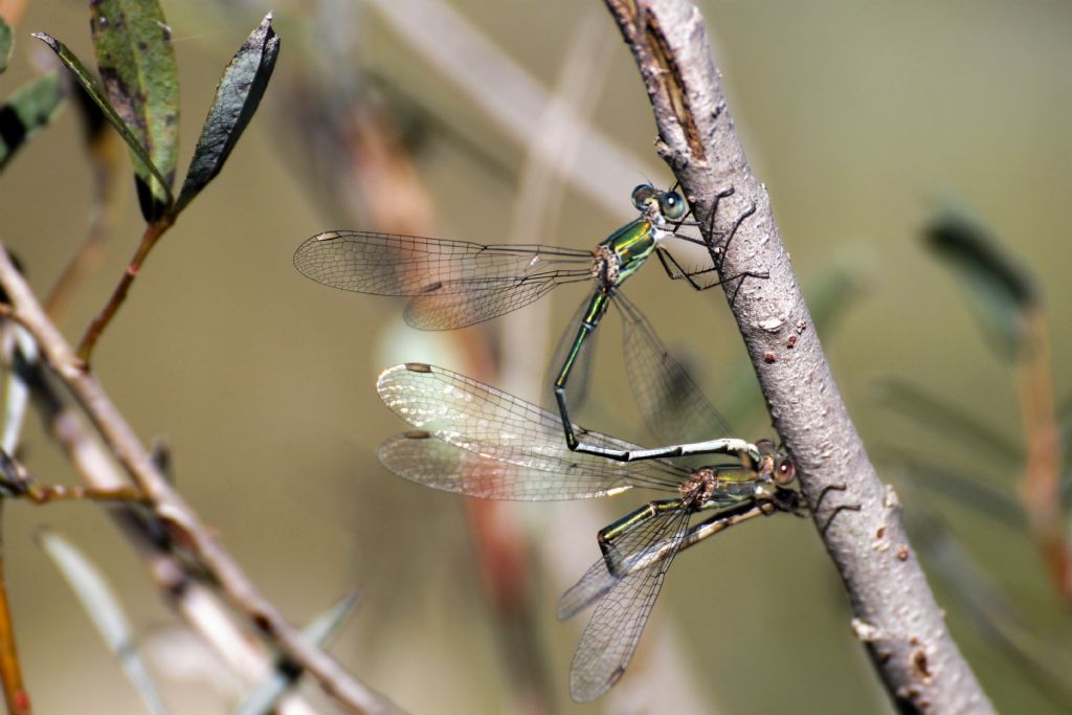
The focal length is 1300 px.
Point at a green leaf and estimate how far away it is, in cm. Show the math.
Location: (231, 107)
Endpoints: (176, 213), (270, 13)
Size in the image = sqrt((270 - 176)^2 + (213 - 13)^2) = 221 px
Actual size ≈ 1.6 cm
Depth = focal length * actual size / size in the image = 1300 * 1.6 / 221 = 9.4 cm
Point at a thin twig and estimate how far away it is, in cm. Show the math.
Location: (121, 288)
Endpoints: (80, 359), (164, 217)
Size in the image = sqrt((164 - 80)^2 + (359 - 217)^2) = 165 px
Actual size ≈ 1.2 cm
Depth = focal length * actual size / size in the image = 1300 * 1.2 / 165 = 9.5 cm
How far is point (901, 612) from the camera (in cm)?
9.9
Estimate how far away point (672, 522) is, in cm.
12.7
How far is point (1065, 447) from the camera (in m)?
0.135
